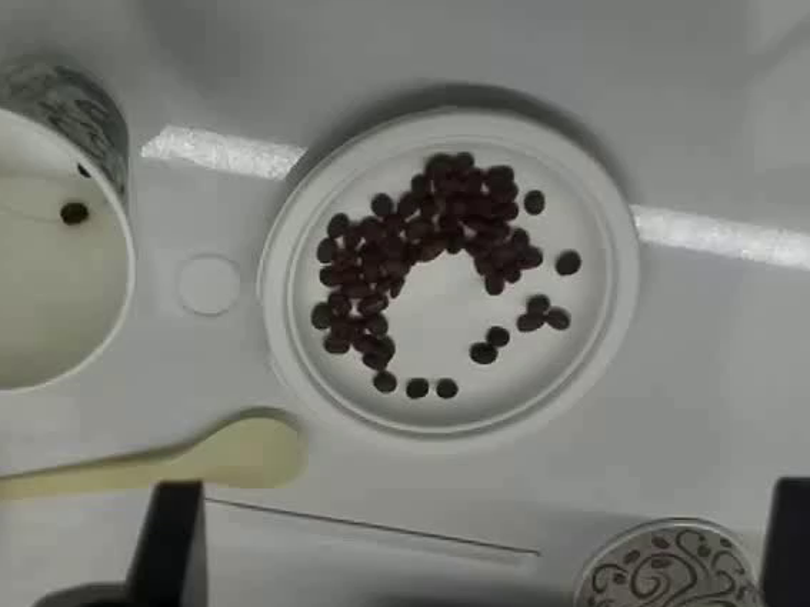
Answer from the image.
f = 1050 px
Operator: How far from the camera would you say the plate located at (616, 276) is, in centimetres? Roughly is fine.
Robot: 42
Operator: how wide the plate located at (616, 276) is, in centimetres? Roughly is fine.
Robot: 15
